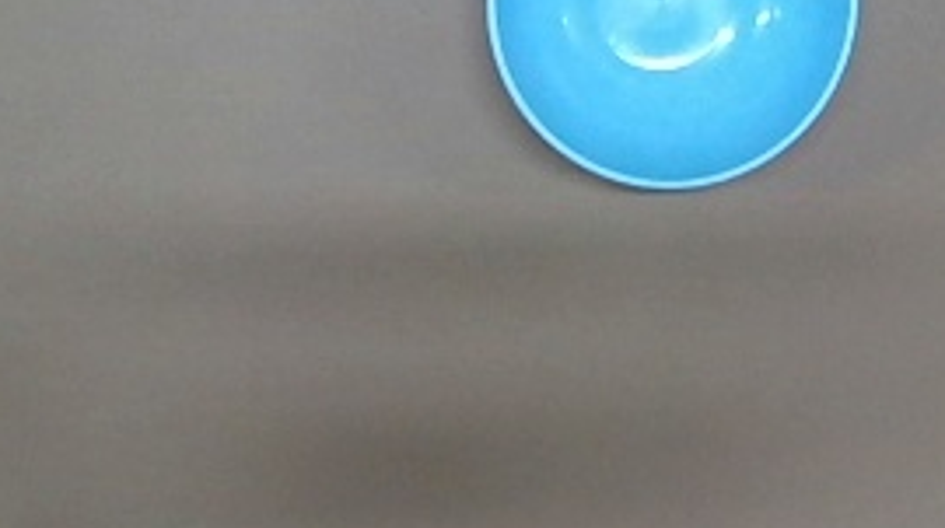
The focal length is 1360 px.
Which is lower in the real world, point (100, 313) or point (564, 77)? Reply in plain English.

Of point (100, 313) and point (564, 77), point (100, 313) is lower.

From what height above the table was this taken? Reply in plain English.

The lens's height over the table is 554 mm.

